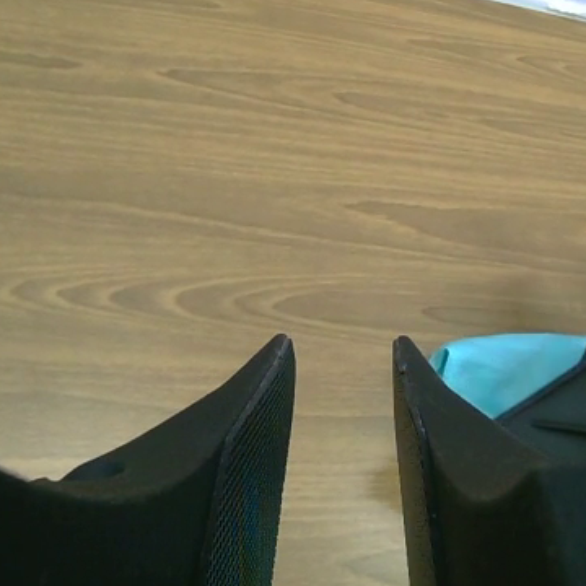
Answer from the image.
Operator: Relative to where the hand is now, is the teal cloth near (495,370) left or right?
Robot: right
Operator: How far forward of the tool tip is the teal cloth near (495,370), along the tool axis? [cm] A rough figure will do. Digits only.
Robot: 11
